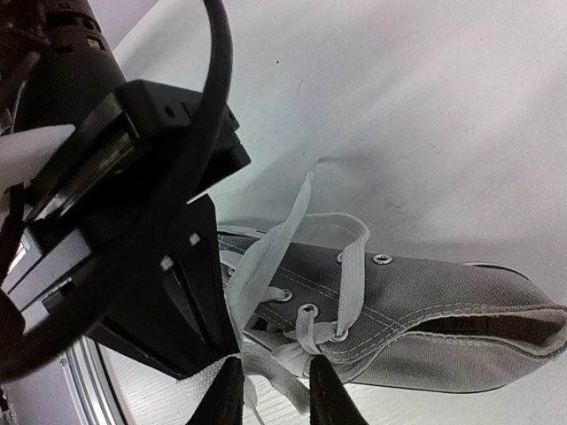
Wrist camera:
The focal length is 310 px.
viewer distance to the spot at pixel (168, 109): 0.066 m.
camera range to the spot at pixel (259, 199): 0.219 m.
the spot at pixel (430, 362) distance from viewpoint: 0.113 m.
